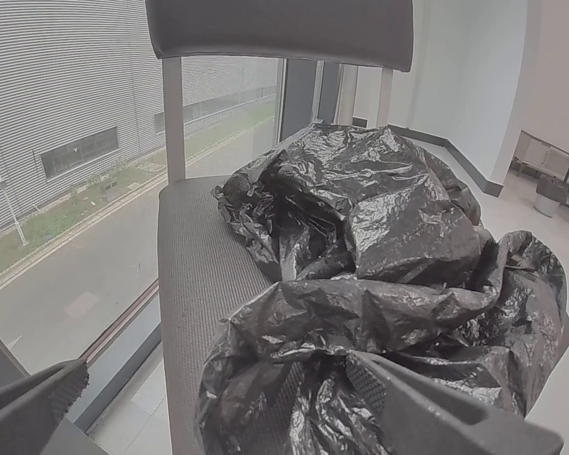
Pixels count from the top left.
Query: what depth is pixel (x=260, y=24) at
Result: 0.289m
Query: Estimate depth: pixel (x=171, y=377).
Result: 0.136m
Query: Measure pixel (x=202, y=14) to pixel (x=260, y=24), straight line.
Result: 0.070m
